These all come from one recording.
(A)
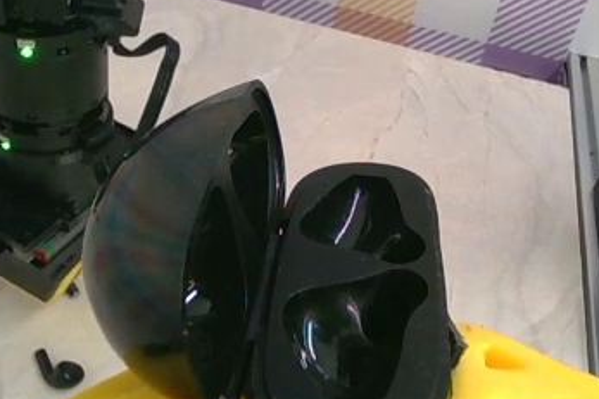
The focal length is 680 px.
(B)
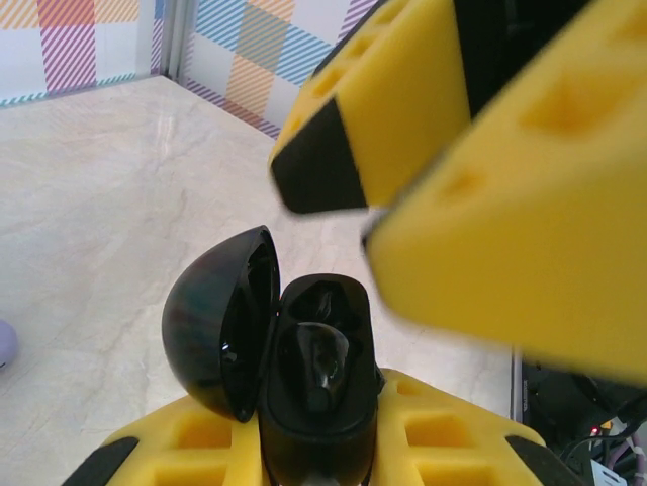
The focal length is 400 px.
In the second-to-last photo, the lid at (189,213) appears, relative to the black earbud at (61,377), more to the right.
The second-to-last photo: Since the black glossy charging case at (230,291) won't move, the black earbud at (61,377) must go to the right in the image to meet it.
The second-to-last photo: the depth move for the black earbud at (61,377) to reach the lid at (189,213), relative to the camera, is closer
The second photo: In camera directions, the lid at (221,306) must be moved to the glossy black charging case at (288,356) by 1.0 cm right, 1.0 cm down and 0.7 cm forward.
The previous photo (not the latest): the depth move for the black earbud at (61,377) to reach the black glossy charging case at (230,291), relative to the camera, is closer
